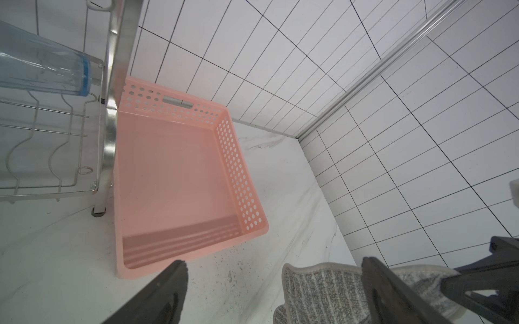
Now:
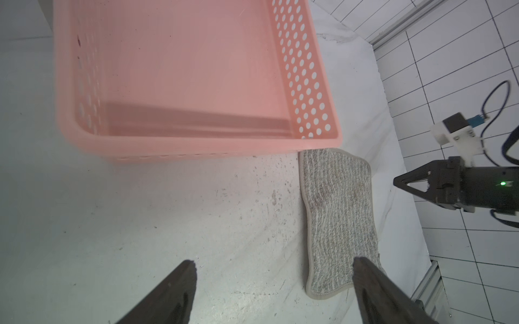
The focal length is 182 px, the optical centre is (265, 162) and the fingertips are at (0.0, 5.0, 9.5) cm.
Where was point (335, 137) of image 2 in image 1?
[265, 226]
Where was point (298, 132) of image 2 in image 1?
[244, 223]
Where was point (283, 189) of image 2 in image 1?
[236, 268]
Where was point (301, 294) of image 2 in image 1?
out of view
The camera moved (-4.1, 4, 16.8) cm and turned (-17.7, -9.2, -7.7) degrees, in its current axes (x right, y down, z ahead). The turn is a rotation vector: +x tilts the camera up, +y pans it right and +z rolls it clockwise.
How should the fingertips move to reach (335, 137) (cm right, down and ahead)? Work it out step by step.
Match in image 1: (265, 226)
Lens distortion: small
Without the rotation = (265, 226) rotated by (17.7, 9.2, 7.7) degrees = (289, 169)
Parallax in x = 289 - 335 = -46 px
Pixels from centre = 289 - 265 = 24 px
Depth = (focal length × move right - pixels from centre × move ahead) / parallax = (182 × (-4.1) - 24 × 16.8) / (-46) = (-746.2 - 403.2) / (-46) = -1149.4 / (-46) = 25.0 cm
Right of the camera ≈ 9.6 cm
Down from the camera ≈ -3.2 cm
From the fingertips = (right, down, depth) - fingertips = (9.6, -3.2, 25.0) - (0.0, 5.0, 9.5) = (9.6, -8.2, 15.5) cm
Is that point where the fingertips would close? no
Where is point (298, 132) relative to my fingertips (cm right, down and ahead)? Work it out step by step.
Match in image 1: (244, 223)
Lens distortion: small, but non-square pixels can throw off triangulation
Depth by eye ≈ 29.5 cm
Right of the camera ≈ 5.3 cm
Down from the camera ≈ -4.5 cm
From the fingertips = (right, down, depth) - fingertips = (5.3, -4.5, 29.5) - (0.0, 5.0, 9.5) = (5.3, -9.5, 20.0) cm
Is that point where the fingertips would close? no
